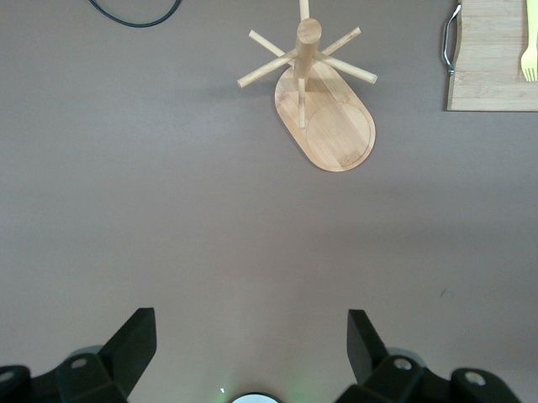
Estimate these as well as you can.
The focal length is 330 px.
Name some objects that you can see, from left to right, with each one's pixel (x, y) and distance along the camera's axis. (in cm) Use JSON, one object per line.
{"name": "wooden mug tree", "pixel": [330, 124], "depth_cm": 60.3}
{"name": "wooden tray", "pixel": [339, 133], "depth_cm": 60.6}
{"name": "wooden tray", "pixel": [492, 35], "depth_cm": 55.7}

